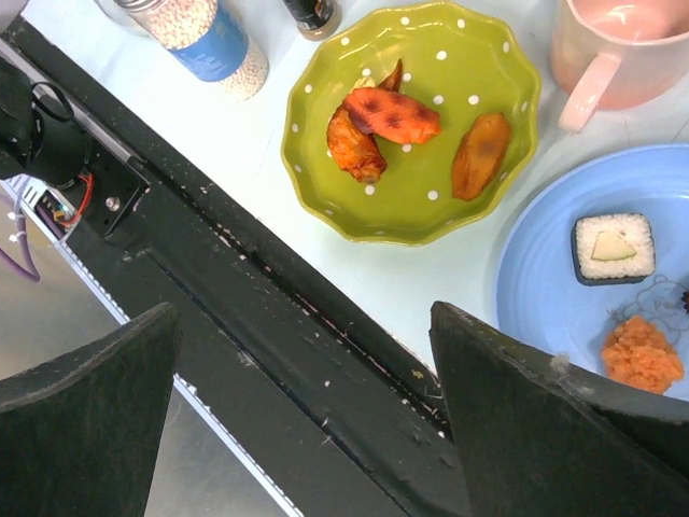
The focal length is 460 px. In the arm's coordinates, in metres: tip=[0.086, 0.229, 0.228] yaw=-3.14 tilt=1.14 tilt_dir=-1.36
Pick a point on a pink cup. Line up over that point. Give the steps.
Pink cup: pixel (630, 43)
Going straight down, the gripper lands at: (421, 338)
Offset right in the picture ~ 0.131 m
Offset up in the picture ~ 0.148 m
Picture right, in the arm's axes = (cos(yaw), sin(yaw)) = (cos(-3.14), sin(-3.14)) = (-1.000, -0.002)
Picture up, in the arm's axes = (-sin(yaw), cos(yaw)) = (0.002, -1.000)
Move = offset right * picture right + offset up * picture up = 0.131 * (-1.000, -0.002) + 0.148 * (0.002, -1.000) = (-0.131, -0.148) m
Target = tip + move = (0.086, 0.229) + (-0.131, -0.148) = (-0.045, 0.081) m
Length of the move = sqrt((-0.131)**2 + (-0.148)**2) = 0.198 m
Lined up already (within 0.02 m)? 0.198 >= 0.02, so no
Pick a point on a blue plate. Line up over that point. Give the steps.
Blue plate: pixel (687, 185)
Going straight down, the gripper lands at: (421, 338)
Offset right in the picture ~ 0.169 m
Offset up in the picture ~ 0.091 m
Picture right, in the arm's axes = (cos(yaw), sin(yaw)) = (cos(-3.14), sin(-3.14)) = (-1.000, -0.002)
Picture up, in the arm's axes = (-sin(yaw), cos(yaw)) = (0.002, -1.000)
Move = offset right * picture right + offset up * picture up = 0.169 * (-1.000, -0.002) + 0.091 * (0.002, -1.000) = (-0.169, -0.091) m
Target = tip + move = (0.086, 0.229) + (-0.169, -0.091) = (-0.083, 0.138) m
Length of the move = sqrt((-0.169)**2 + (-0.091)**2) = 0.192 m
Lined up already (within 0.02 m)? 0.192 >= 0.02, so no
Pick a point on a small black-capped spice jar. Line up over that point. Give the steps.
Small black-capped spice jar: pixel (323, 24)
Going straight down, the gripper lands at: (421, 338)
Offset right in the picture ~ -0.067 m
Offset up in the picture ~ 0.267 m
Picture right, in the arm's axes = (cos(yaw), sin(yaw)) = (cos(-3.14), sin(-3.14)) = (-1.000, -0.002)
Picture up, in the arm's axes = (-sin(yaw), cos(yaw)) = (0.002, -1.000)
Move = offset right * picture right + offset up * picture up = -0.067 * (-1.000, -0.002) + 0.267 * (0.002, -1.000) = (0.068, -0.267) m
Target = tip + move = (0.086, 0.229) + (0.068, -0.267) = (0.154, -0.038) m
Length of the move = sqrt(0.068**2 + (-0.267)**2) = 0.276 m
Lined up already (within 0.02 m)? 0.276 >= 0.02, so no
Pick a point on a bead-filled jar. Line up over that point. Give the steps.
Bead-filled jar: pixel (193, 26)
Going straight down, the gripper lands at: (421, 338)
Offset right in the picture ~ -0.135 m
Offset up in the picture ~ 0.223 m
Picture right, in the arm's axes = (cos(yaw), sin(yaw)) = (cos(-3.14), sin(-3.14)) = (-1.000, -0.002)
Picture up, in the arm's axes = (-sin(yaw), cos(yaw)) = (0.002, -1.000)
Move = offset right * picture right + offset up * picture up = -0.135 * (-1.000, -0.002) + 0.223 * (0.002, -1.000) = (0.135, -0.223) m
Target = tip + move = (0.086, 0.229) + (0.135, -0.223) = (0.221, 0.006) m
Length of the move = sqrt(0.135**2 + (-0.223)**2) = 0.261 m
Lined up already (within 0.02 m)? 0.261 >= 0.02, so no
